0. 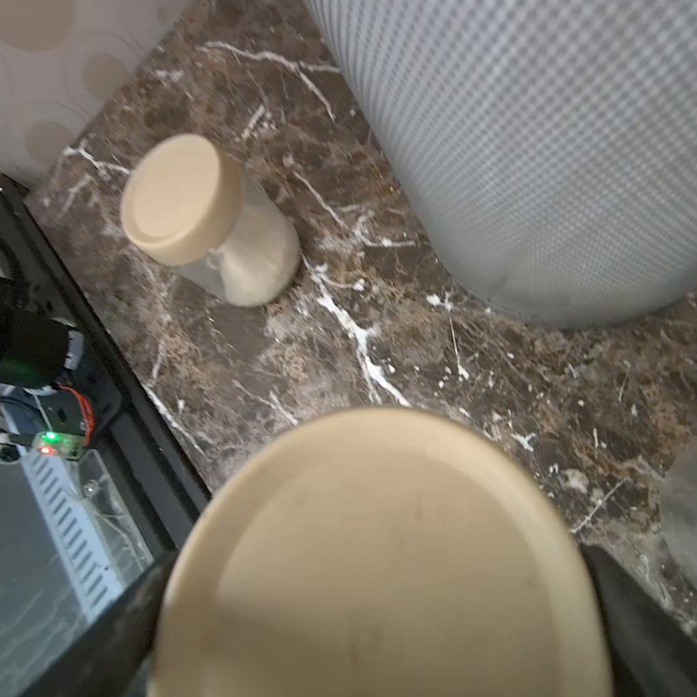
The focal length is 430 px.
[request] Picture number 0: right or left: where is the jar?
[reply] left
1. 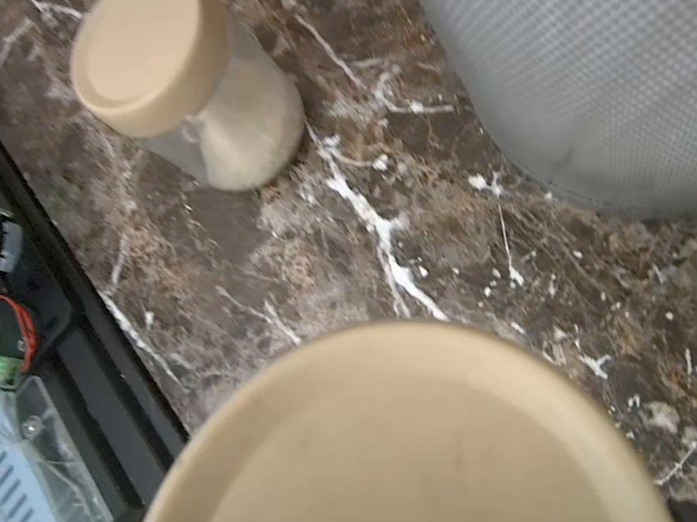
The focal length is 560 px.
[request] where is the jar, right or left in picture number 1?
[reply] left
